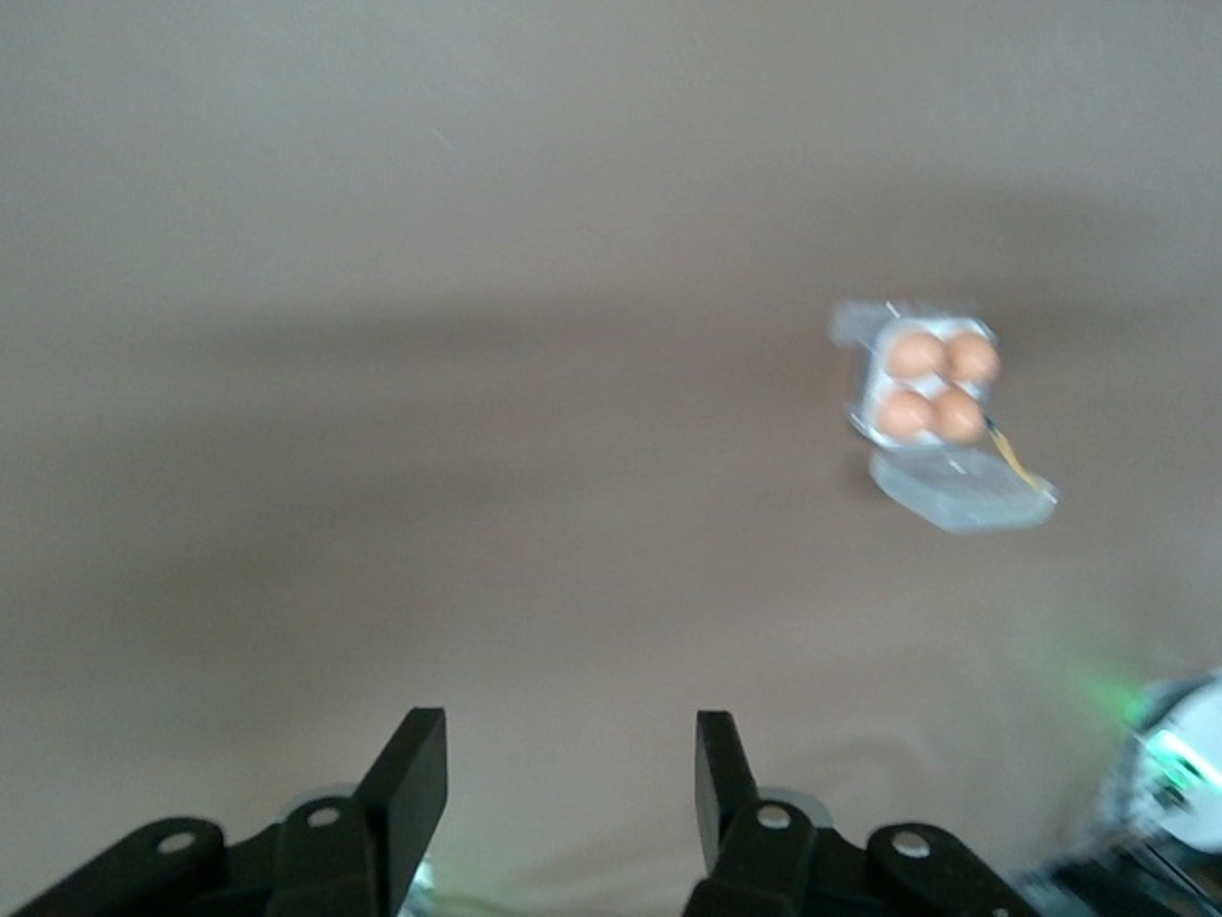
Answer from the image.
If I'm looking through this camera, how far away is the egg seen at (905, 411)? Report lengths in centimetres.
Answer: 56.5
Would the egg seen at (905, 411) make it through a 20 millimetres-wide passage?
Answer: No
